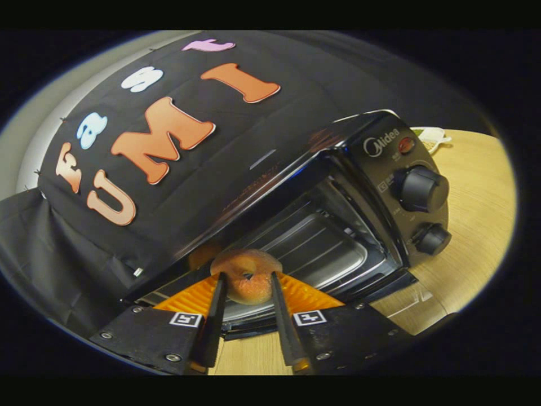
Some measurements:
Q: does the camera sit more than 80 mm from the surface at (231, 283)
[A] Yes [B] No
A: [A] Yes
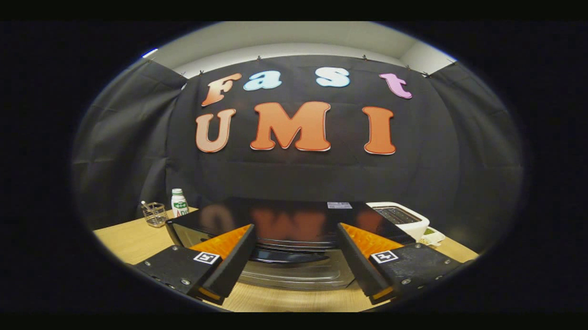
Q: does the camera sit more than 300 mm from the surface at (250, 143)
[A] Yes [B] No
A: [A] Yes
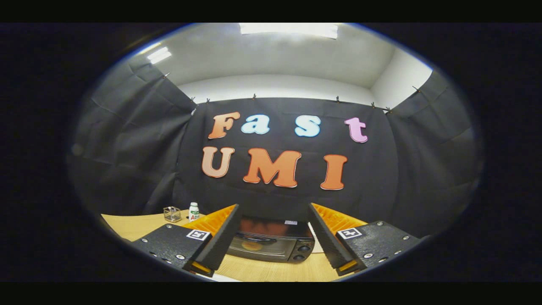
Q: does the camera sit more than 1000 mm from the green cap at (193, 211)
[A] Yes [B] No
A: [B] No
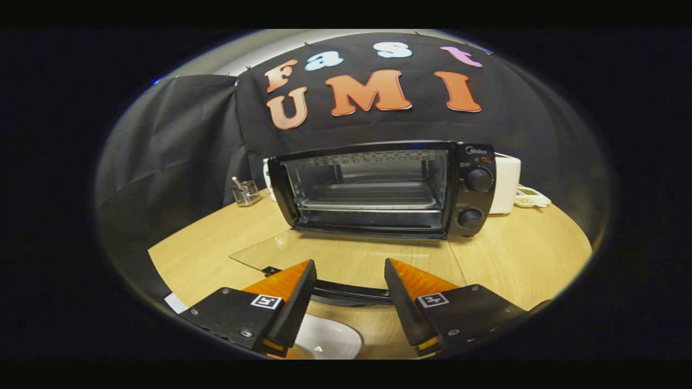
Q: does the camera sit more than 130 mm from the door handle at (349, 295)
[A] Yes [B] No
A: [A] Yes
